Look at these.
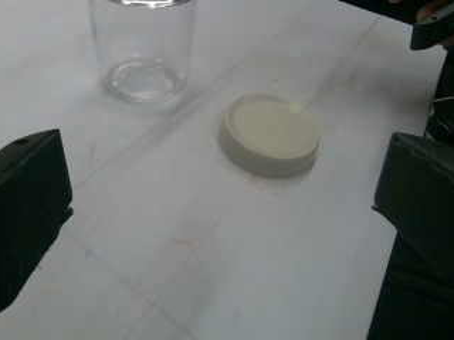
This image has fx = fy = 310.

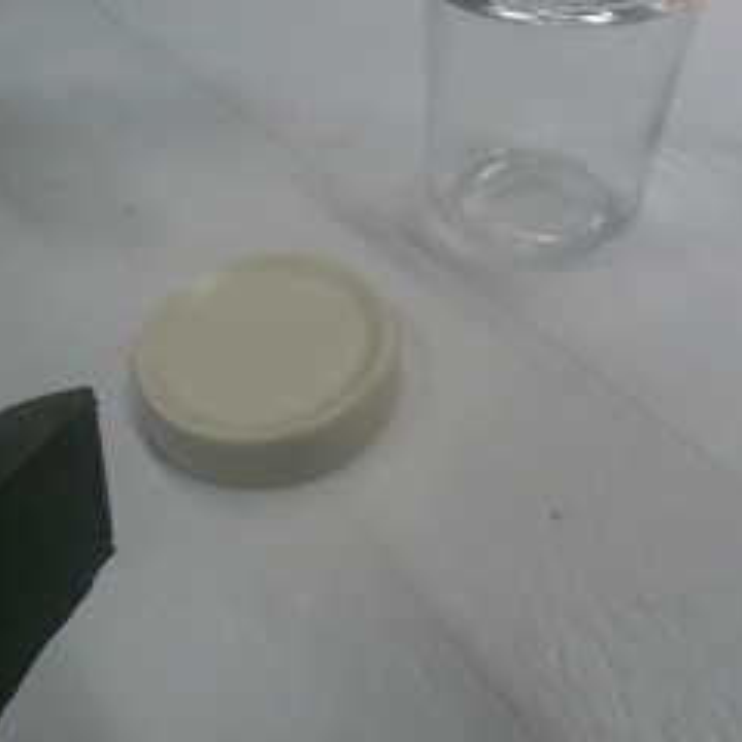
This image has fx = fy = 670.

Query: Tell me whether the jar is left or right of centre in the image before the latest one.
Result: Left.
